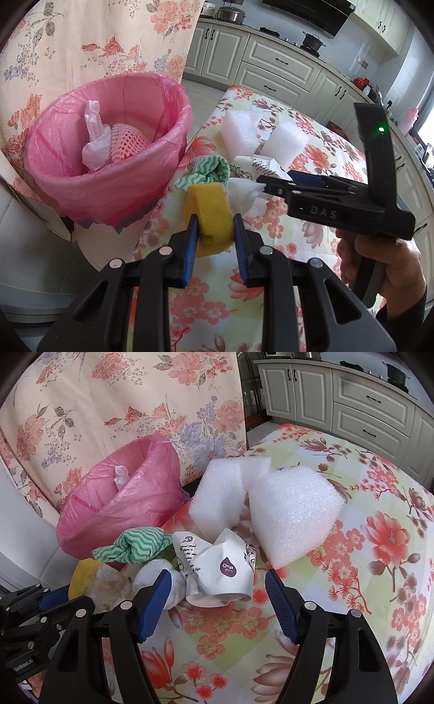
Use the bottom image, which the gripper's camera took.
Relative to the camera, is the crumpled paper cup at pixel (225, 568) farther off than the point at (165, 630)?
=> no
At what distance from the camera does the desk at pixel (353, 595) appear?
=> 4.3 in
Guess how far the point at (120, 424) is from the lens.
=> 11.2 in
Compare the depth of the point at (202, 642) and the point at (122, 512); which is closer to the camera?
=> the point at (202, 642)
Depth check: is the point at (183, 598) in front of the point at (211, 590) from the camera's point of view?
=> no
What is the distance between the camera and the point at (76, 539)?
=> 6.0 in
What's the distance between the desk at pixel (353, 595) and the point at (120, 424)?
=> 19.7 in
